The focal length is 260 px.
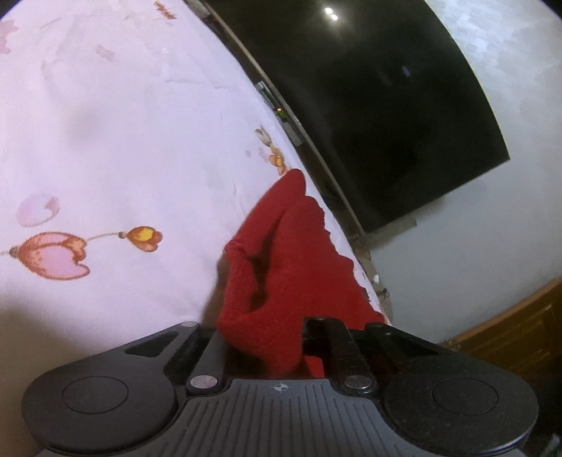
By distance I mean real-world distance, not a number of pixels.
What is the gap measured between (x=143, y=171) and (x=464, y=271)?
1507 mm

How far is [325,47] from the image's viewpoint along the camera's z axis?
0.696 meters

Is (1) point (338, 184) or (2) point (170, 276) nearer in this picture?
(2) point (170, 276)

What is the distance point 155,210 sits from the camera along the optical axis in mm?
109

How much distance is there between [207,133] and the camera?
183mm

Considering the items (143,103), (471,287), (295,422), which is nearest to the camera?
(295,422)

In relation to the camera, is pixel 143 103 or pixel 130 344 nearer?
pixel 130 344

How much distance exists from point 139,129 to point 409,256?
1321mm

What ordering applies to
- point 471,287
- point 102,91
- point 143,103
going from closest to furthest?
1. point 102,91
2. point 143,103
3. point 471,287

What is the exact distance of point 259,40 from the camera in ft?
2.375

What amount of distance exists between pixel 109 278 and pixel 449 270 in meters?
1.476

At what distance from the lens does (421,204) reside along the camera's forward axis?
2.791 feet

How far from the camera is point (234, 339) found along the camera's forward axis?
0.279 feet

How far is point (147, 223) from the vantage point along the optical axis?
0.102 m

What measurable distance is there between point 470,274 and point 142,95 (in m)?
1.553

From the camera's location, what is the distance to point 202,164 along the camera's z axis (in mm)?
161

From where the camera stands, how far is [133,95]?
0.118 meters

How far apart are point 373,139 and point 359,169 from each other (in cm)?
11.5

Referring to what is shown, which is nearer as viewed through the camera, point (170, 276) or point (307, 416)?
point (307, 416)

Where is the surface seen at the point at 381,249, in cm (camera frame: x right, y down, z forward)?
(48.7, 1.9, 123.9)

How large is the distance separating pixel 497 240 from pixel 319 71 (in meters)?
1.200

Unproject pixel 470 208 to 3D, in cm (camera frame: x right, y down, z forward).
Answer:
(92.1, -17.7, 104.7)

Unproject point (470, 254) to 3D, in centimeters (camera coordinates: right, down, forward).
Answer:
(99.0, 5.0, 113.5)
